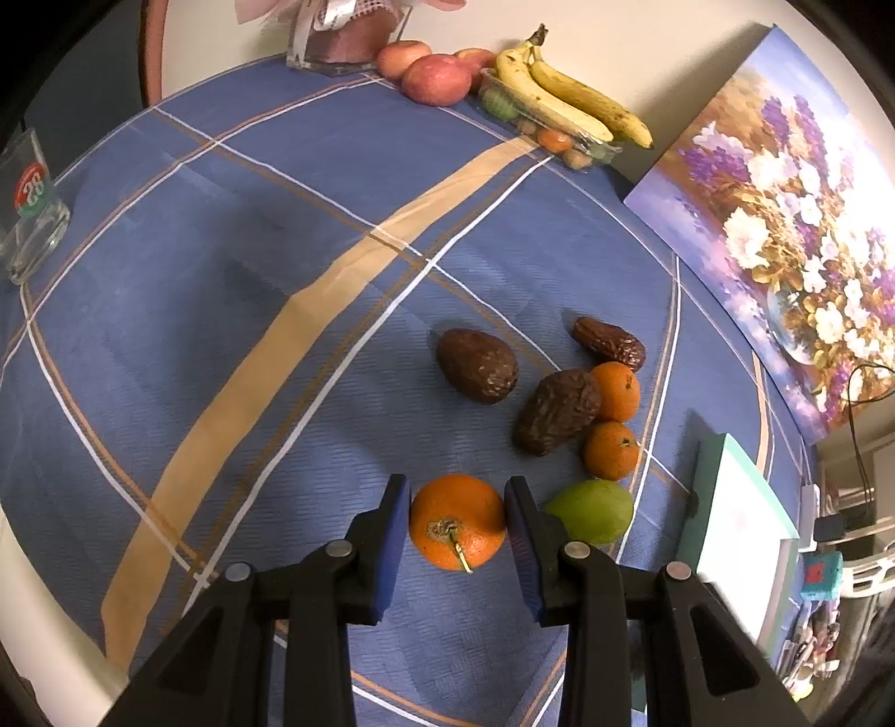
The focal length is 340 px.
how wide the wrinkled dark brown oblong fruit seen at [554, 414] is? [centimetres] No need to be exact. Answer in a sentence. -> A grasp on the wrinkled dark brown oblong fruit seen at [554, 414] requires a jaw opening of about 4 centimeters.
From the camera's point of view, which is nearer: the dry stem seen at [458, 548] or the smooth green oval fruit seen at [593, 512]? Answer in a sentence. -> Comparing how far the dry stem seen at [458, 548] and the smooth green oval fruit seen at [593, 512] are from the camera, the nearer is the dry stem.
